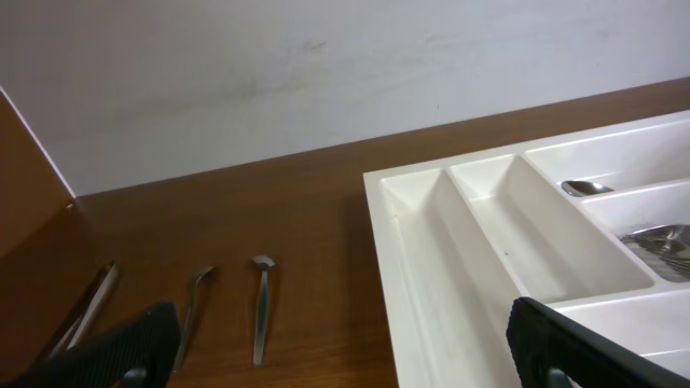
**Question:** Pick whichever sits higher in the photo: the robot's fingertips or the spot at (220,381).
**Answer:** the robot's fingertips

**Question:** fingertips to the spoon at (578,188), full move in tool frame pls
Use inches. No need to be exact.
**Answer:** 10in to the right, 4in down, 11in forward

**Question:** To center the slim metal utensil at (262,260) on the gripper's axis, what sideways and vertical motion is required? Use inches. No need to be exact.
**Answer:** 4in to the left, 7in down

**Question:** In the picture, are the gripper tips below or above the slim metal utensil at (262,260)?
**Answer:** below

